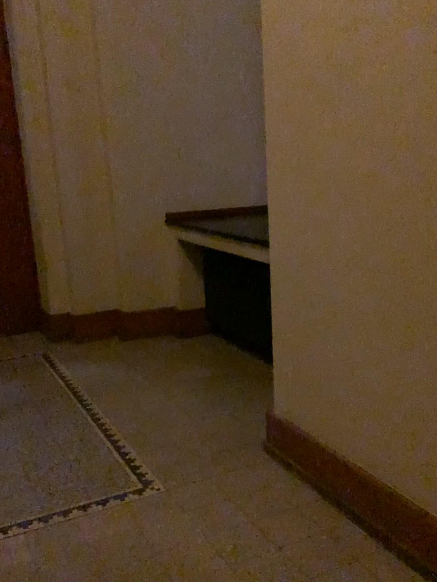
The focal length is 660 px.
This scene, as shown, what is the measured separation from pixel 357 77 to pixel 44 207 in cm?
327

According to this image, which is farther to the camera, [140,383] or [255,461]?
[140,383]

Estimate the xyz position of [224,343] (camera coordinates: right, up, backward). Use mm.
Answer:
(44, -380, -4758)

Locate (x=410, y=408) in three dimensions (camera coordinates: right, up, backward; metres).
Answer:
(0.64, -0.39, -2.19)

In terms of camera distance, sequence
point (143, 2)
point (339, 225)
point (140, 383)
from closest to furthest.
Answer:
point (339, 225), point (140, 383), point (143, 2)

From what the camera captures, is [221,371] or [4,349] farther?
[4,349]

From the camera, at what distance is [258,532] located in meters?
2.47

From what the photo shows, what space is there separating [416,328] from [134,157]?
3.29m

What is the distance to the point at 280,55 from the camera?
8.57ft

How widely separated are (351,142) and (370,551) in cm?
143

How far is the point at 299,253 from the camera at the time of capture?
2.70 metres

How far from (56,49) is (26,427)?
2686mm

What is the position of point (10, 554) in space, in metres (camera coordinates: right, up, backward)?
(-0.76, -0.97, -2.42)

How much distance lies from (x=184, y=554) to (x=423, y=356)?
3.63 feet

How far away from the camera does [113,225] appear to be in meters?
5.01

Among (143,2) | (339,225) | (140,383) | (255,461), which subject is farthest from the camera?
(143,2)

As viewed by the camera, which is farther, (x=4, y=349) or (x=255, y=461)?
(x=4, y=349)

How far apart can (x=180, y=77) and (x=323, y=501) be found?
338cm

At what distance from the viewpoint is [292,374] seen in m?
2.88

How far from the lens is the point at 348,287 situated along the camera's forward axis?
2413 millimetres

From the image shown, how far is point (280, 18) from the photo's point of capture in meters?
2.58

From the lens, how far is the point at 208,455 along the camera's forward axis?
10.3 ft

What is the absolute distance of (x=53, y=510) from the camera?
8.85 feet
